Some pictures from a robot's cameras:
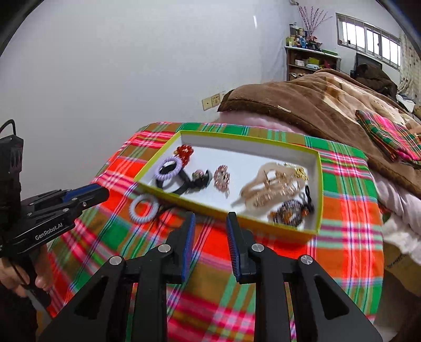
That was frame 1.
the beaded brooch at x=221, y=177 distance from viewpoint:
251 mm
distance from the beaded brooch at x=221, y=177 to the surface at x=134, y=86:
810 mm
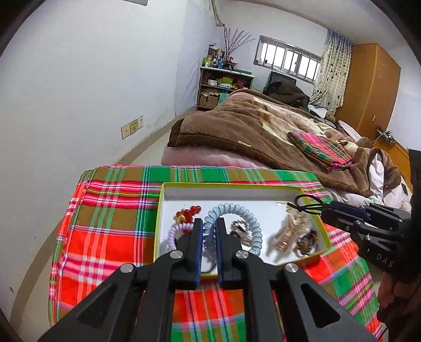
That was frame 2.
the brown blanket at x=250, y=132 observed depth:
520 mm
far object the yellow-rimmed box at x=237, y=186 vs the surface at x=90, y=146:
The surface at x=90, y=146
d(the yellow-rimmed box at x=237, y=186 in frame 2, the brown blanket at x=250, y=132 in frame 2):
307 mm
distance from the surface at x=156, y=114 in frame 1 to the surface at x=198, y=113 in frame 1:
335 mm
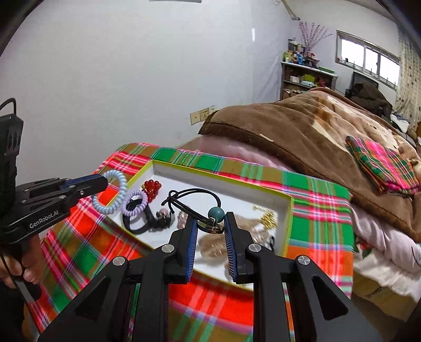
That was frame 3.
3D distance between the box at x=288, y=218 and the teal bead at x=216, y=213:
138 mm
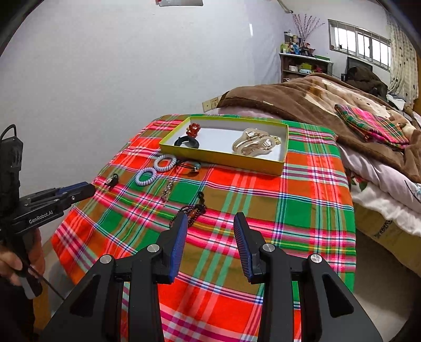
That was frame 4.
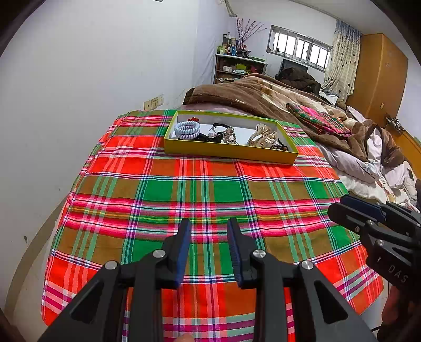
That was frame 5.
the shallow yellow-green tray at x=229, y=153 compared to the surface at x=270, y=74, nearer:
The shallow yellow-green tray at x=229, y=153
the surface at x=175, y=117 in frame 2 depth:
1672 mm
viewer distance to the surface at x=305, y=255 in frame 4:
166 mm
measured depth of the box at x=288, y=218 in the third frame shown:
206 mm
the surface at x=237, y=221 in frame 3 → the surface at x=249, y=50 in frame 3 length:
1595 mm
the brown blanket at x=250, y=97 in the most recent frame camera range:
608 mm
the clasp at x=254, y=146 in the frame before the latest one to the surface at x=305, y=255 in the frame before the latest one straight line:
220 mm
